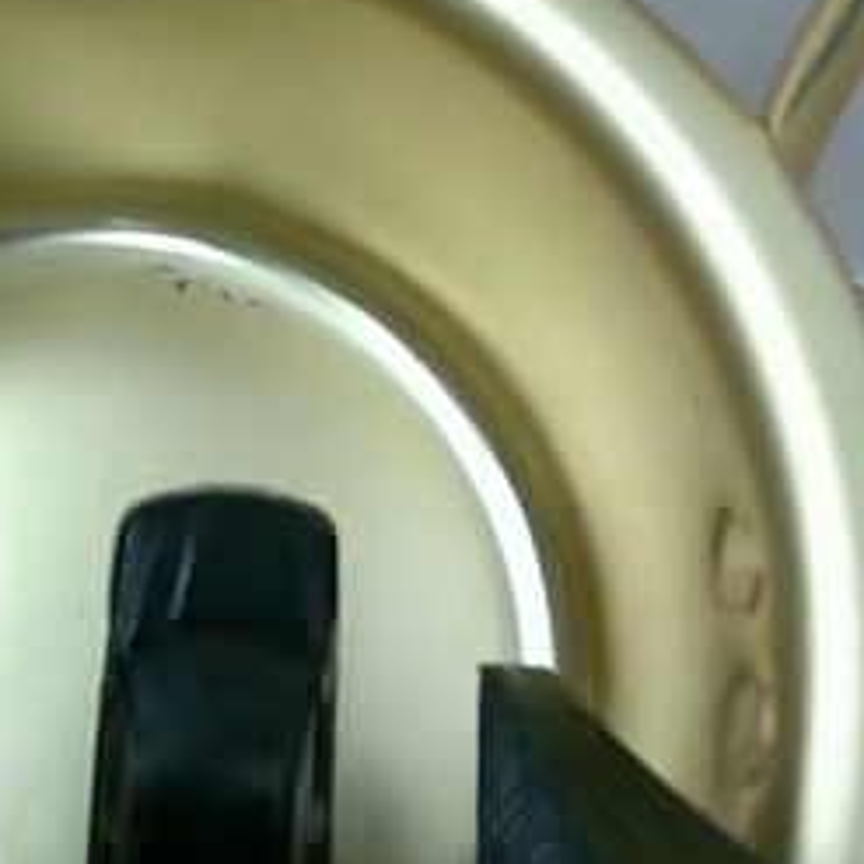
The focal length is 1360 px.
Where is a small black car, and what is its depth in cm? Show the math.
Location: (211, 792)
Edge pixels: (96, 793), (330, 805)
Size in pixels = √((330 − 96)² + (805 − 793)²) = 234 px
Real size ≈ 2.4 cm
Depth = focal length × real size / size in pixels = 1360 × 2.4 / 234 = 13.9 cm
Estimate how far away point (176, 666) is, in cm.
14.0
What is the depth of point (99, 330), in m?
0.185
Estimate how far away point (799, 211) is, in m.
0.120
